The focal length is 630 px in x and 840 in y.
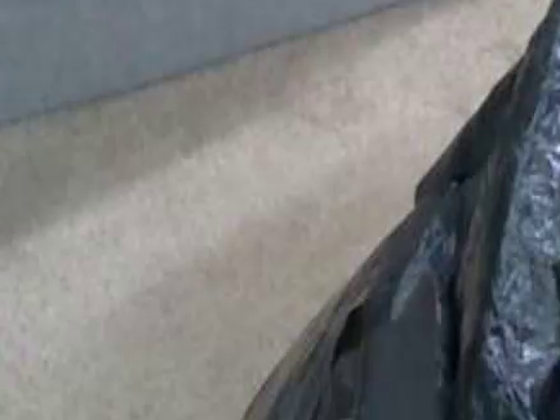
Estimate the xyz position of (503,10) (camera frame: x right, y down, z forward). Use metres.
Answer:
(0.243, -0.165, 0.675)

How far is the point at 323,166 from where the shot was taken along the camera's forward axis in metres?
0.555

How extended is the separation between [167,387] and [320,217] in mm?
162

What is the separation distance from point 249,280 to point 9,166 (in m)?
0.189

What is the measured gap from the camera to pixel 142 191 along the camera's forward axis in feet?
1.728

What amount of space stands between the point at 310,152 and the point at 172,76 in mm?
123

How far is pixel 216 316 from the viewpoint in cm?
48.3

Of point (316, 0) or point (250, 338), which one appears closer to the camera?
point (250, 338)

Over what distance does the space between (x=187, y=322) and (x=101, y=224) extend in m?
0.089

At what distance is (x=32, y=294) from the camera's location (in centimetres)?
48.3

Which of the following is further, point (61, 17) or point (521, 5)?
point (521, 5)

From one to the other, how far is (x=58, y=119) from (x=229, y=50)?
5.50 inches

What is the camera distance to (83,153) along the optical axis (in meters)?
0.537

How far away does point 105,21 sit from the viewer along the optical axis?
498mm

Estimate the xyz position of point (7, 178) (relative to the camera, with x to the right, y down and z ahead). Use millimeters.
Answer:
(-198, -15, 524)

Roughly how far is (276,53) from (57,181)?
7.88 inches

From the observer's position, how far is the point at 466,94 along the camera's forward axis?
0.617 meters

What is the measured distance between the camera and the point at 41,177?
52.6cm

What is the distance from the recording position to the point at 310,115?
578 millimetres

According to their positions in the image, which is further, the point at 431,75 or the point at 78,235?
the point at 431,75

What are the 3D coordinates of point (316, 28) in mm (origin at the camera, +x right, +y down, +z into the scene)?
(37, -124, 601)
